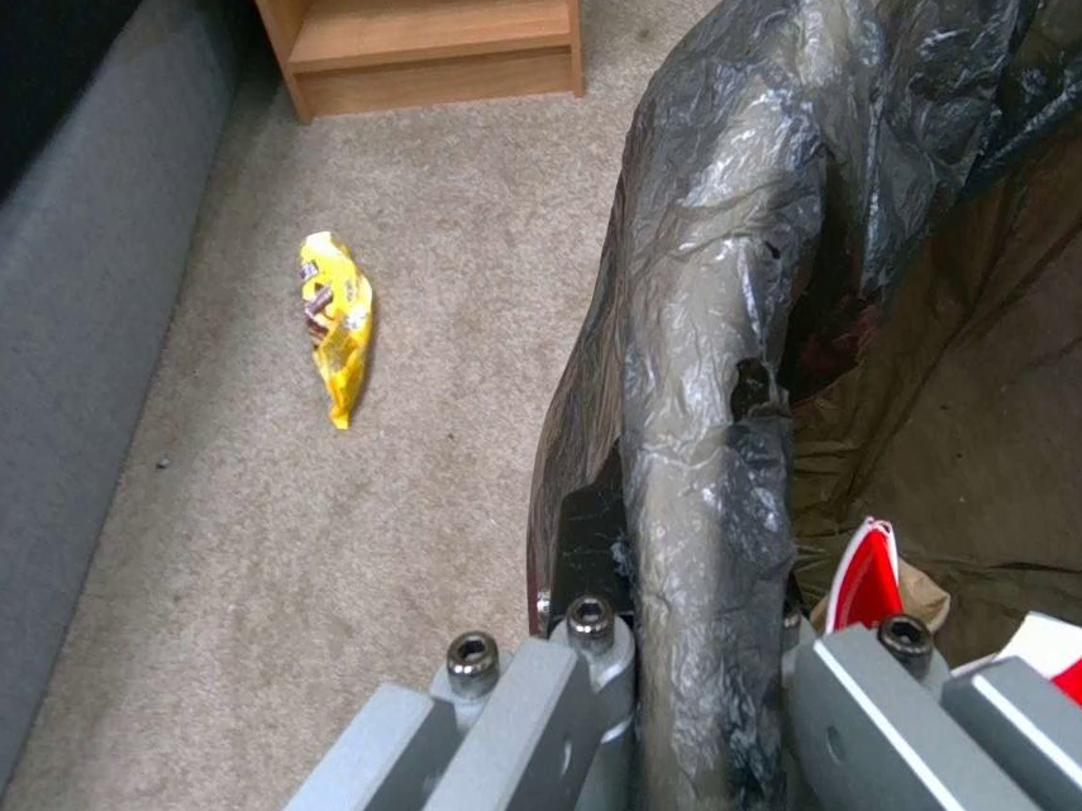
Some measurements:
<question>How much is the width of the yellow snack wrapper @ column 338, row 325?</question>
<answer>Approximately 70 millimeters.</answer>
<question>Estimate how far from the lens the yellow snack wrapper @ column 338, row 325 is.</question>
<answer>Approximately 633 millimeters.</answer>
